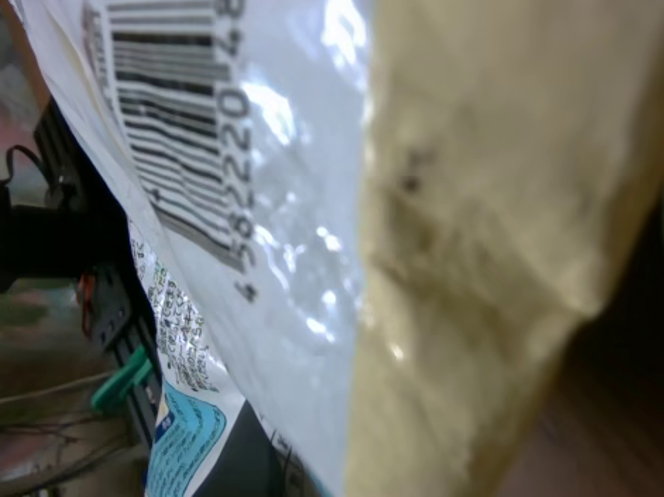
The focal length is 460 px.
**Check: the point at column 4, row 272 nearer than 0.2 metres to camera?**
No.

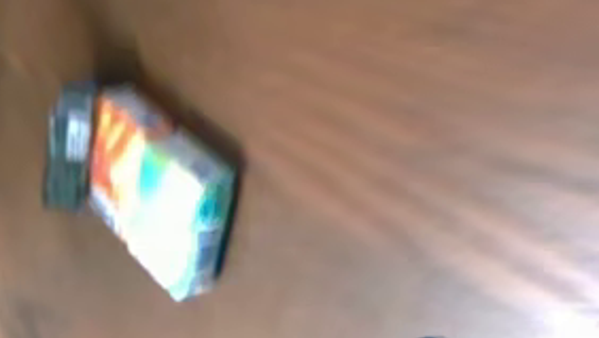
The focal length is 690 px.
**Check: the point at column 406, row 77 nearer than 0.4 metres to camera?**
Yes.

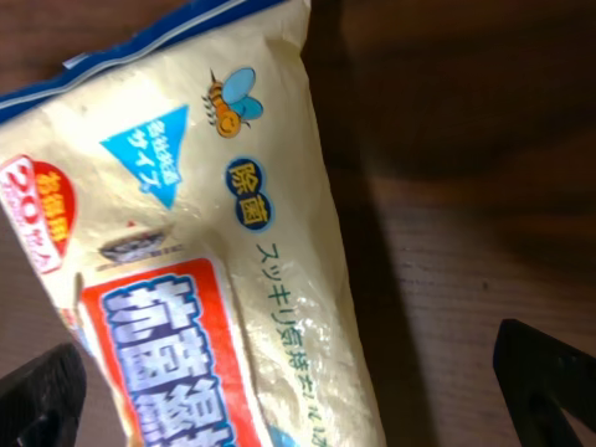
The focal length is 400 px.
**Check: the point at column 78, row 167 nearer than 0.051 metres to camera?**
No.

